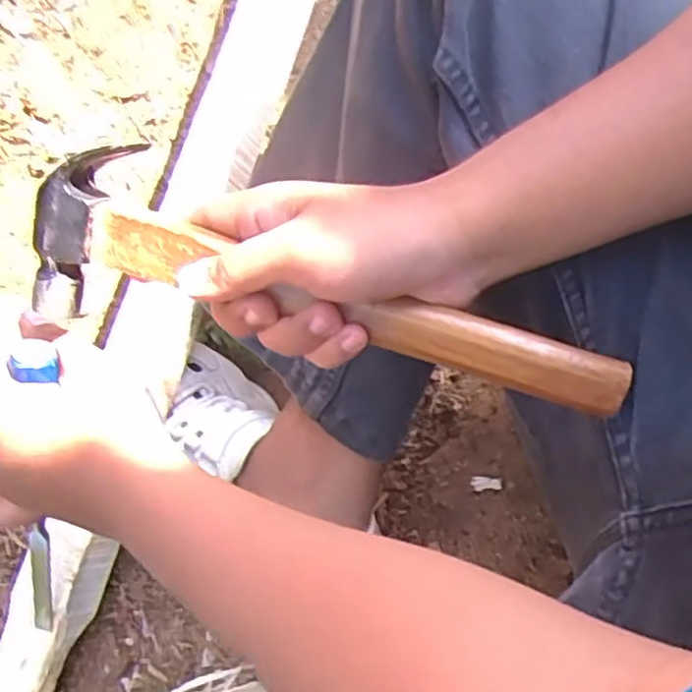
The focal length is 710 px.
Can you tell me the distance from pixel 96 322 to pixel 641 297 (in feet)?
1.38

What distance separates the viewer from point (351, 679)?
0.21m

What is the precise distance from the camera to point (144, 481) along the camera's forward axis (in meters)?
0.31

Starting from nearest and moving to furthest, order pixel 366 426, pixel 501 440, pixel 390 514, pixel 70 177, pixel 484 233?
1. pixel 484 233
2. pixel 70 177
3. pixel 366 426
4. pixel 501 440
5. pixel 390 514

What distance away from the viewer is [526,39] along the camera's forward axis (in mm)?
339

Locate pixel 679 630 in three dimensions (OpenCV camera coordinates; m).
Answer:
(0.125, 0.106, 0.264)

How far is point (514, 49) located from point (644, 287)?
0.426ft

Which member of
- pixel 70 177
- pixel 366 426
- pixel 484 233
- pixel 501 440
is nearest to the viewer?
pixel 484 233

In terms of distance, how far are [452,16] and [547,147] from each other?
0.10m

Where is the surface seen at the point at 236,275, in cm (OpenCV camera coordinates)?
(-4.7, -3.0, 29.9)

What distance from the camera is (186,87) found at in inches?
24.45

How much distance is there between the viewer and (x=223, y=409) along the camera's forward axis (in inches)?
21.11

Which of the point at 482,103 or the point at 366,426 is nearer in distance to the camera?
the point at 482,103

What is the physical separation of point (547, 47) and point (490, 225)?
0.368 feet

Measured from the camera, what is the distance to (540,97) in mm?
348

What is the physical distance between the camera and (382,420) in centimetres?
45.3

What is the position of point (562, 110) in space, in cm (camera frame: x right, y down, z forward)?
(8.9, -9.7, 29.0)

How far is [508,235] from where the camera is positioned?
297 millimetres

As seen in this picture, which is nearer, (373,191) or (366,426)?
(373,191)

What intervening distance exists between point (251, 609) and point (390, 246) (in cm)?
14.7

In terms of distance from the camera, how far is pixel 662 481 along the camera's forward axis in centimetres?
29.3

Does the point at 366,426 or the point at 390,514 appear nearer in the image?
the point at 366,426

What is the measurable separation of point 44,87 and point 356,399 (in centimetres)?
39.9
